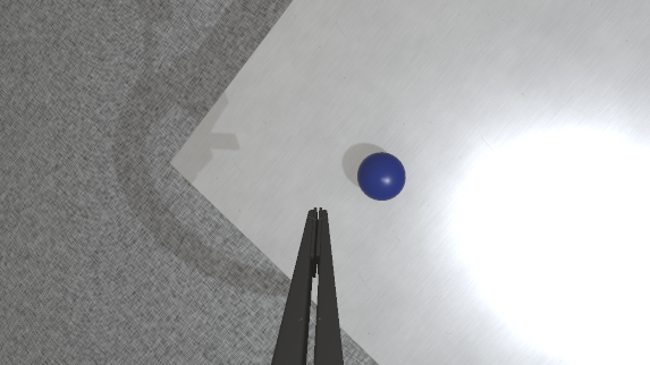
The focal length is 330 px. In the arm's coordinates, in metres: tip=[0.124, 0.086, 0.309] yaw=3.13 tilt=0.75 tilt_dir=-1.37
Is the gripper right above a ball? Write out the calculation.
Ball: at (381, 176)
Spot straight below the gripper: (371, 176)
Error right in the picture ≈ 0.012 m
Error up in the picture ≈ 0.000 m
Picture right, in the arm's axes = (cos(yaw), sin(yaw)) = (cos(3.13), sin(3.13)) = (-1.000, 0.012)
Picture up, in the arm's axes = (-sin(yaw), cos(yaw)) = (-0.012, -1.000)
Move = error right × picture right + error up × picture up = 0.012 × (-1.000, 0.012) + 0.000 × (-0.012, -1.000) = (-0.012, 0.000) m
Target = tip + move = (0.124, 0.086) + (-0.012, 0.000) = (0.112, 0.086) m
Distance to move = √((-0.012)² + 0.000²) = 0.012 m
Lined up (within 0.02 m)? 0.012 < 0.02, so yes
